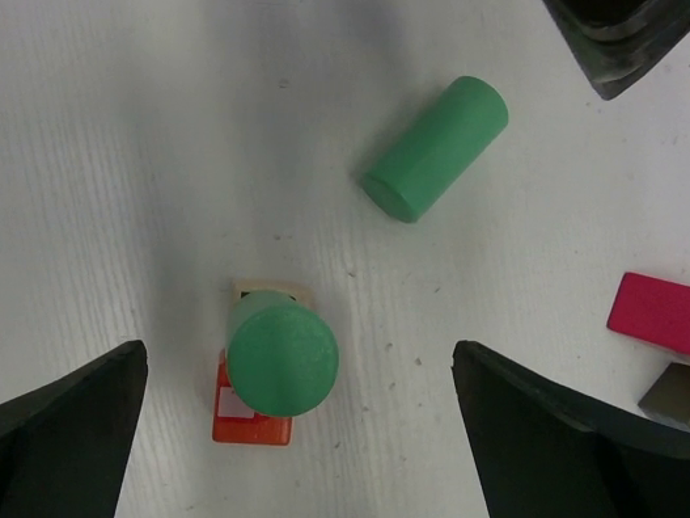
Prompt: Taking x as the pixel column, increasing rightward, which object would argmax over x return: the red block at (669, 315) or the green cylinder at (448, 138)?
Response: the red block

Prompt: Compared with the red block at (669, 315), which side edge of the frame is the green cylinder at (448, 138) farther from, right or left?
Response: right

Prompt: If the photo is trimmed a little at a time from the bottom, which of the green cylinder at (448, 138) or the red block at (669, 315) gets cut off first?
Response: the red block

